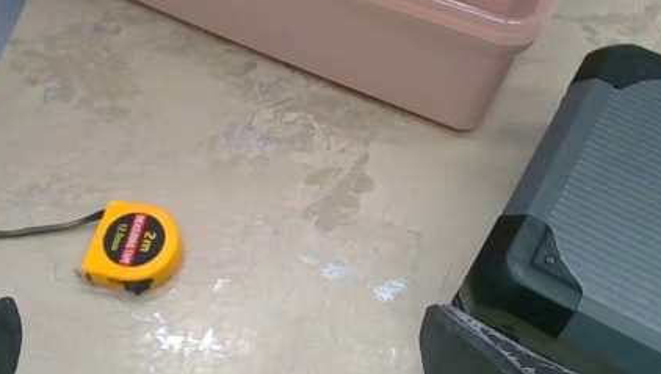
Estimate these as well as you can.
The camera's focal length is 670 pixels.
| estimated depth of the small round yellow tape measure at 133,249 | 41.6 cm. |
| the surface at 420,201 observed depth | 47.6 cm. |
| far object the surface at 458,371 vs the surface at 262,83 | The surface at 262,83. |
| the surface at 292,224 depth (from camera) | 45.8 cm. |
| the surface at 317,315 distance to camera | 42.2 cm. |
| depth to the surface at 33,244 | 43.5 cm. |
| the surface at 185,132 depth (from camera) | 49.8 cm. |
